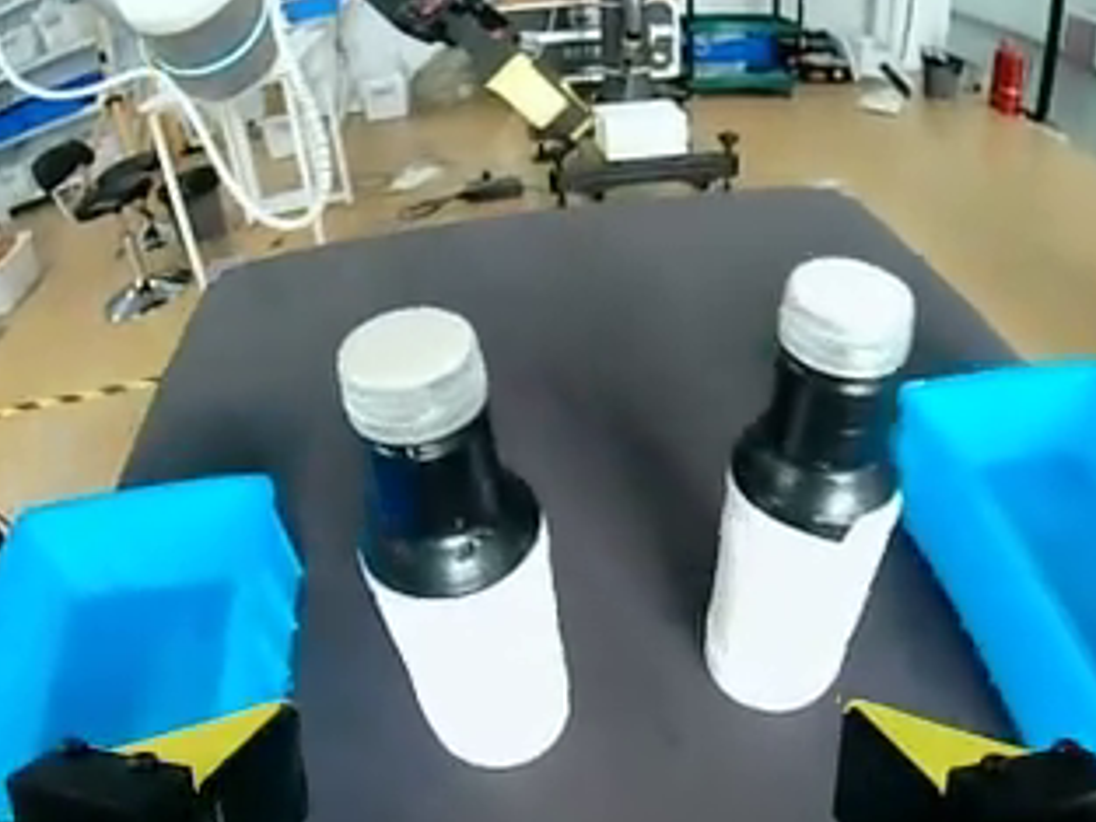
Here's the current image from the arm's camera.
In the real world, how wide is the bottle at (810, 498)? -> 6.0 cm.
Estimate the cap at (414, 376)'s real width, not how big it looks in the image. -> 3.7 cm.
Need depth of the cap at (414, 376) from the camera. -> 17.9 cm.
